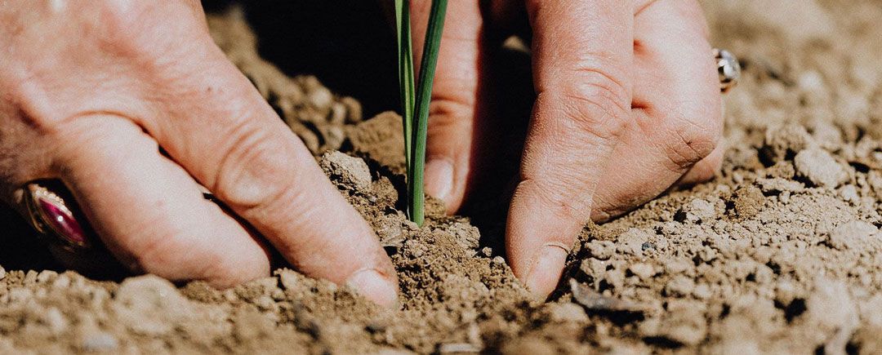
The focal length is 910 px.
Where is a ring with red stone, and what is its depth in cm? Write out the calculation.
Position in the image: (55, 219)
Edges: (25, 186), (84, 248)
Size in the image = √((84 − 25)² + (248 − 186)²) = 86 px
True size ≈ 1.8 cm
Depth = focal length × true size / size in the image = 910 × 1.8 / 86 = 19.0 cm
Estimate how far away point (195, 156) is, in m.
0.193
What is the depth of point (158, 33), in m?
0.186
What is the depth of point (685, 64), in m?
0.238
